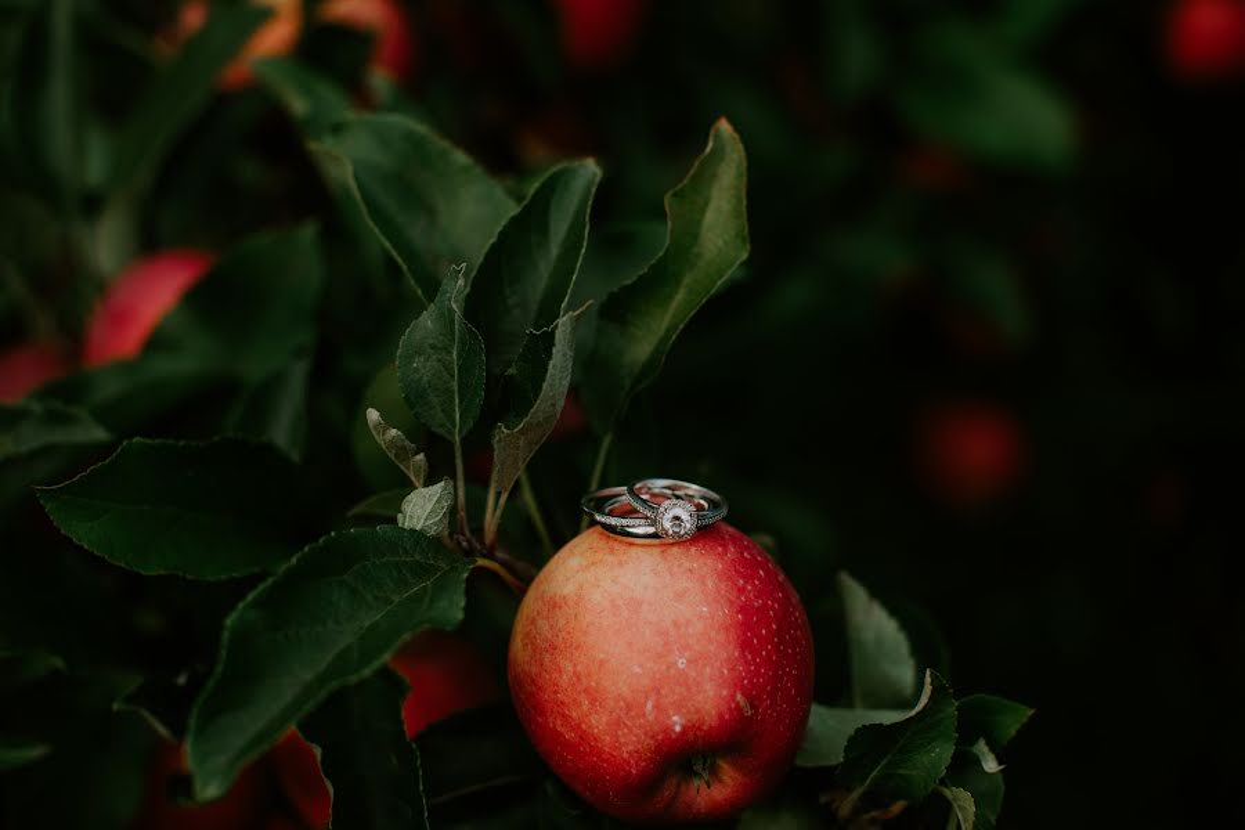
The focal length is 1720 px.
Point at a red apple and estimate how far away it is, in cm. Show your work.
Location: (664, 672)
Endpoints: (520, 606), (803, 733)
Size in the image = √((803 - 520)² + (733 - 606)²) = 310 px
Physical size ≈ 5.3 cm
Distance from the camera = focal length × physical size / size in the image = 1720 × 5.3 / 310 = 29.4 cm
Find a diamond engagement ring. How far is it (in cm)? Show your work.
Location: (655, 509)
Endpoints: (584, 509), (725, 508)
Size in the image = √((725 - 584)² + (509 - 508)²) = 141 px
Physical size ≈ 2.5 cm
Distance from the camera = focal length × physical size / size in the image = 1720 × 2.5 / 141 = 30.5 cm
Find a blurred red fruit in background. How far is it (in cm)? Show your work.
Location: (140, 303)
Endpoints: (83, 360), (199, 251)
Size in the image = √((199 - 83)² + (360 - 251)²) = 159 px
Physical size ≈ 4.2 cm
Distance from the camera = focal length × physical size / size in the image = 1720 × 4.2 / 159 = 45.4 cm
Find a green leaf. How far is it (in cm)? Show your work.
Location: (672, 278)
Endpoints: (592, 419), (742, 145)
Size in the image = √((742 - 592)² + (419 - 145)²) = 312 px
Physical size ≈ 5.9 cm
Distance from the camera = focal length × physical size / size in the image = 1720 × 5.9 / 312 = 32.5 cm
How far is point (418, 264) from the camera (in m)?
0.340
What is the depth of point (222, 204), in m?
0.557
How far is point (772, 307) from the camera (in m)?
0.600
